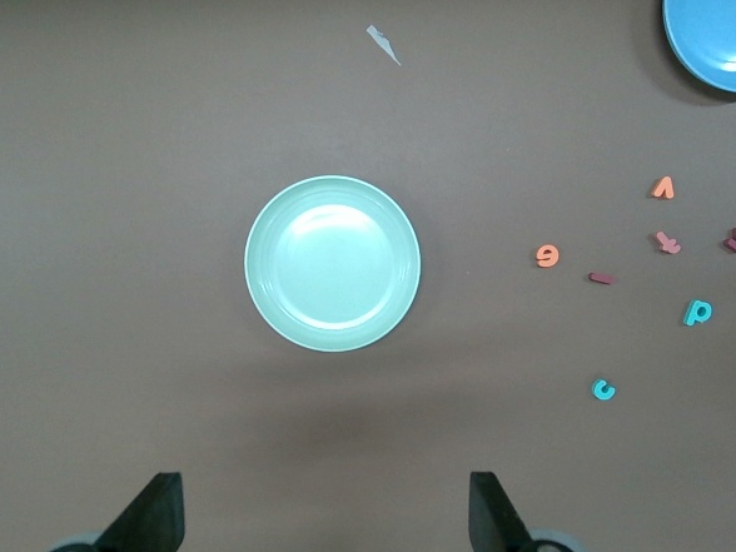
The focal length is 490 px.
<question>How far does the arm still need to advance before the fingertips are even with the green plate near (x=333, y=262), in millimeters? Answer in JSON.</question>
<answer>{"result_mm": 406}</answer>
